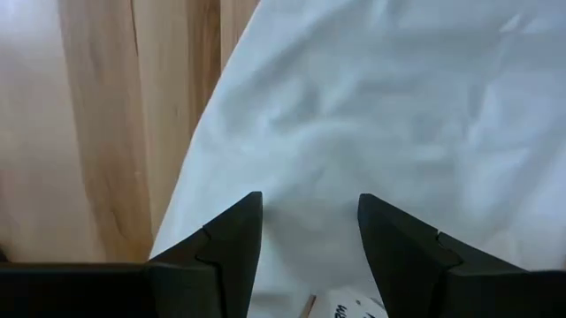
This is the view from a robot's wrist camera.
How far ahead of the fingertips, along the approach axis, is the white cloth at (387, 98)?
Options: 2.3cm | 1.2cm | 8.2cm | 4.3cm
2.3cm
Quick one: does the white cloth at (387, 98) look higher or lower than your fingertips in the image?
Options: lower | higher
higher
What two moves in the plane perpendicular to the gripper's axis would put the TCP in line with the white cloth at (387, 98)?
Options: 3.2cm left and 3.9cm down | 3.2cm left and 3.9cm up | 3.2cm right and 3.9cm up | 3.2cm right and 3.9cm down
3.2cm right and 3.9cm up
